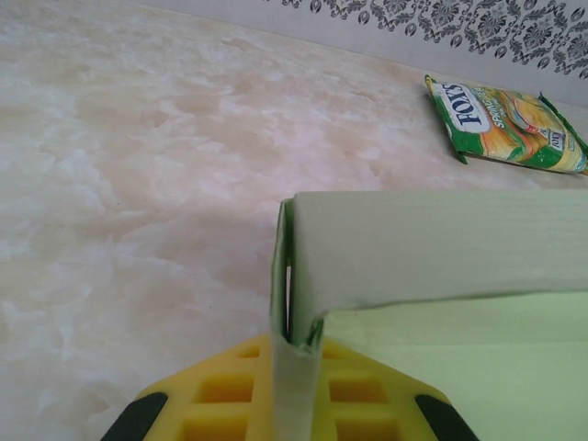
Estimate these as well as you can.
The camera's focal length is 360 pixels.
Input: Which one is more in the foreground, the point at (88, 304) or the point at (252, 386)?
Output: The point at (252, 386).
Input: Which one is more in the foreground, the point at (42, 400) or the point at (67, 155)?
Output: The point at (42, 400).
Input: Which one is more in the foreground, the point at (163, 364) or the point at (412, 42)?
Output: The point at (163, 364).
Input: Tell me the distance between the point at (252, 386) and the point at (88, 304).
Output: Roughly 0.139 m.
Input: What distance separates the point at (78, 302) from the camera?
Output: Roughly 0.174 m.
